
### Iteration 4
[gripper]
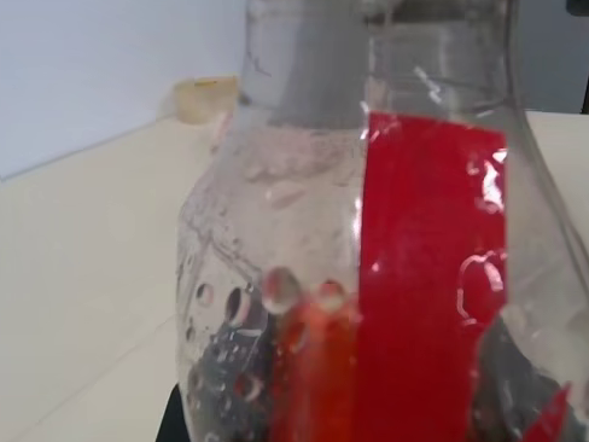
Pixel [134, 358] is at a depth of 283 mm.
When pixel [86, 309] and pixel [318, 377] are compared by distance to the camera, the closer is pixel [318, 377].
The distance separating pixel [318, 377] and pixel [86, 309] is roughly 324 mm.

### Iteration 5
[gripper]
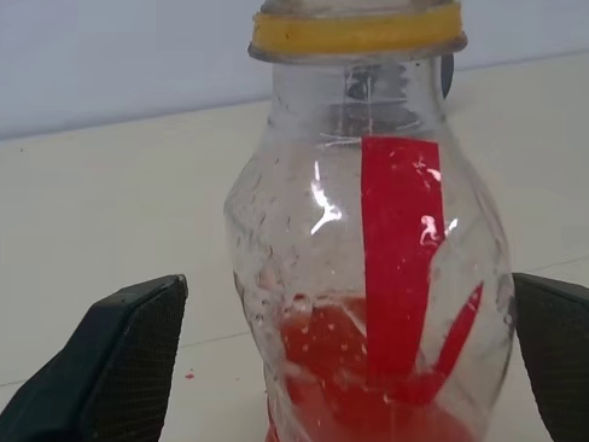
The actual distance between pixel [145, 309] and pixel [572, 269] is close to 225 mm.
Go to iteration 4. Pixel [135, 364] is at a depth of 279 mm.
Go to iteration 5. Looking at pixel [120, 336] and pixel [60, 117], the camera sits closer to pixel [120, 336].
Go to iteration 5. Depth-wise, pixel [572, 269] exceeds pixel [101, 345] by 165 mm.
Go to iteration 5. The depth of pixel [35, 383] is 61 mm.
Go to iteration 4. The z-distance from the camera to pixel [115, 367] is 278 mm.
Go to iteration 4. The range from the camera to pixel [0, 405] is 261 mm.
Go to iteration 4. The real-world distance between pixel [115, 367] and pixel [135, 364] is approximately 12 mm.
